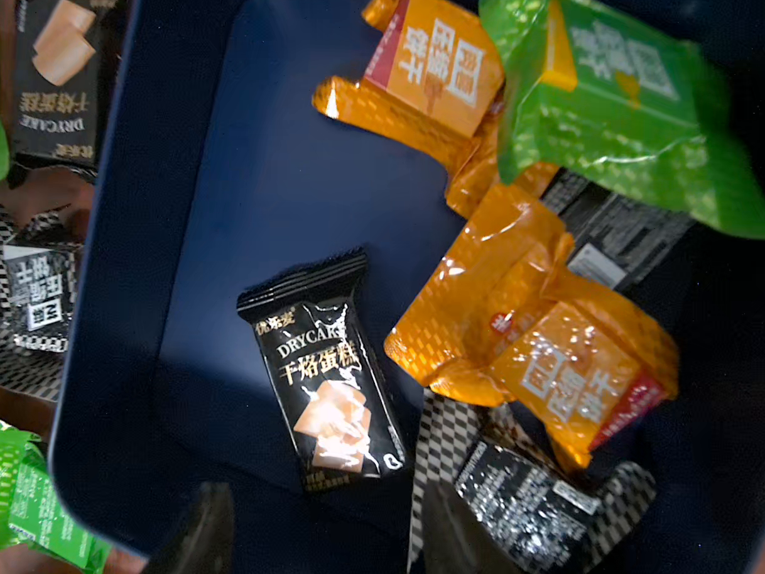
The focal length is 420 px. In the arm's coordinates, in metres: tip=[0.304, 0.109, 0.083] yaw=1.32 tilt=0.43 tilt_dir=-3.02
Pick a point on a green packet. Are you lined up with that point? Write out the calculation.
Green packet: at (615, 96)
Where the gripper would land: (364, 407)
Gap right in the image: about 0.066 m
Gap up in the image: about 0.091 m
Image right, in the arm's axes = (cos(yaw), sin(yaw)) = (cos(1.32), sin(1.32)) = (0.248, 0.969)
Image up, in the arm's axes = (-sin(yaw), cos(yaw)) = (-0.969, 0.248)
Move = gap right * image right + gap up * image up = 0.066 * (0.248, 0.969) + 0.091 * (-0.969, 0.248) = (-0.072, 0.087) m
New position = tip + move = (0.304, 0.109) + (-0.072, 0.087) = (0.232, 0.196) m
Length of the move = sqrt((-0.072)^2 + 0.087^2) = 0.113 m
Lined up (within 0.02 m)? 0.113 >= 0.02, so no
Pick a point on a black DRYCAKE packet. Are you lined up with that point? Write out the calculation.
Black DRYCAKE packet: at (326, 379)
Where the gripper would land: (364, 407)
Gap right in the image: about -0.015 m
Gap up in the image: about 0.009 m
Image right, in the arm's axes = (cos(yaw), sin(yaw)) = (cos(1.32), sin(1.32)) = (0.248, 0.969)
Image up, in the arm's axes = (-sin(yaw), cos(yaw)) = (-0.969, 0.248)
Move = gap right * image right + gap up * image up = -0.015 * (0.248, 0.969) + 0.009 * (-0.969, 0.248) = (-0.012, -0.012) m
New position = tip + move = (0.304, 0.109) + (-0.012, -0.012) = (0.292, 0.097) m
Length of the move = sqrt((-0.012)^2 + (-0.012)^2) = 0.017 m
Lined up (within 0.02 m)? 0.017 < 0.02, so yes
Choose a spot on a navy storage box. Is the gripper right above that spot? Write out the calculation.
Navy storage box: at (243, 188)
Where the gripper would land: (364, 407)
Gap right in the image: about -0.051 m
Gap up in the image: about 0.077 m
Image right, in the arm's axes = (cos(yaw), sin(yaw)) = (cos(1.32), sin(1.32)) = (0.248, 0.969)
Image up, in the arm's axes = (-sin(yaw), cos(yaw)) = (-0.969, 0.248)
Move = gap right * image right + gap up * image up = -0.051 * (0.248, 0.969) + 0.077 * (-0.969, 0.248) = (-0.087, -0.030) m
New position = tip + move = (0.304, 0.109) + (-0.087, -0.030) = (0.217, 0.079) m
Length of the move = sqrt((-0.087)^2 + (-0.030)^2) = 0.092 m
Lined up (within 0.02 m)? 0.092 >= 0.02, so no
